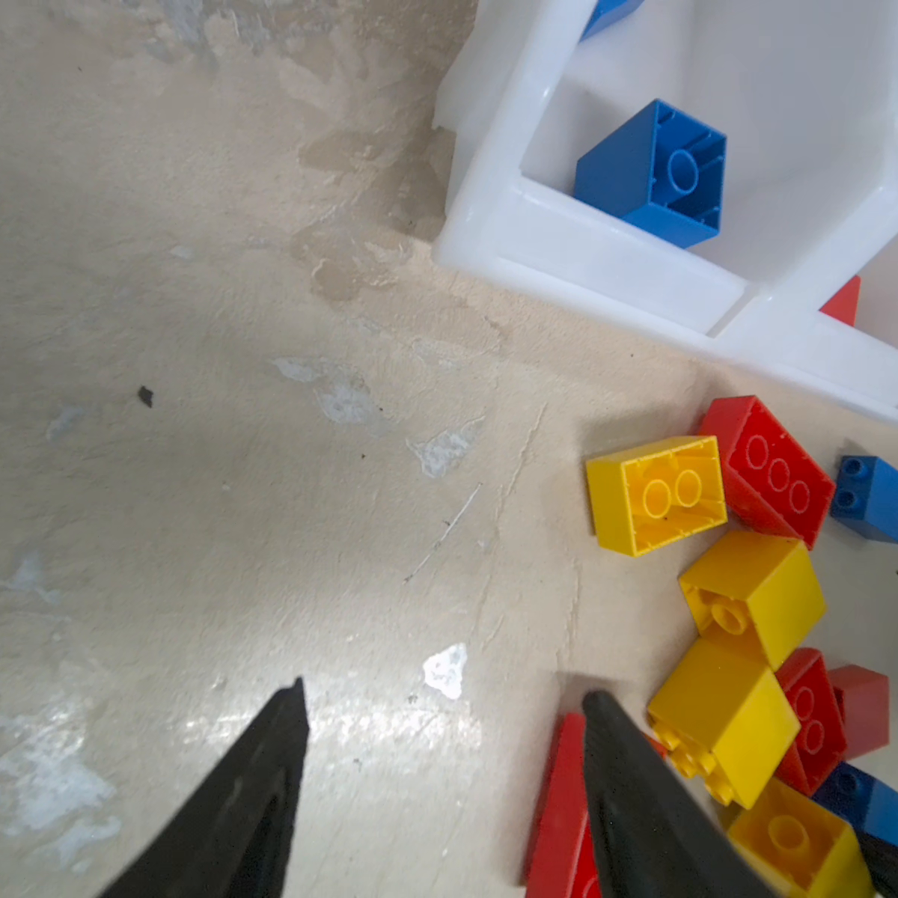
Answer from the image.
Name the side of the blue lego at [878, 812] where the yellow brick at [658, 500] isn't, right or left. right
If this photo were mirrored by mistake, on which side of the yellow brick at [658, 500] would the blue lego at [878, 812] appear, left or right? left
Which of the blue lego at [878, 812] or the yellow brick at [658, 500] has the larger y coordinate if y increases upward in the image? the yellow brick
